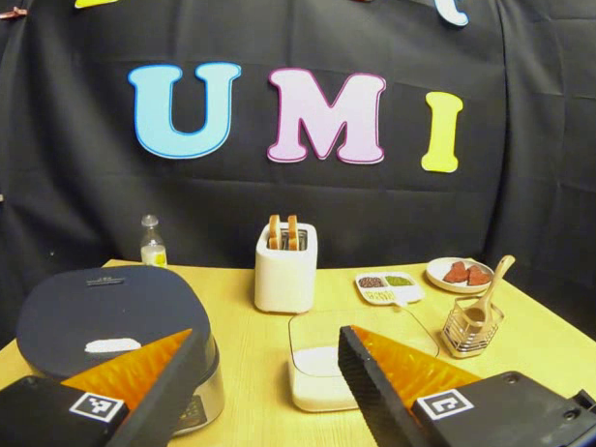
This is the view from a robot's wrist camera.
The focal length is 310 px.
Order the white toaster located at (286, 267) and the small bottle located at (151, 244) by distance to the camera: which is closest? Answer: white toaster
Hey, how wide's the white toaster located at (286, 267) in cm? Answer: 11.6
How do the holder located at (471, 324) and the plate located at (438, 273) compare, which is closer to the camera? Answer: holder
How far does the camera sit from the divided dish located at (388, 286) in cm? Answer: 67.2
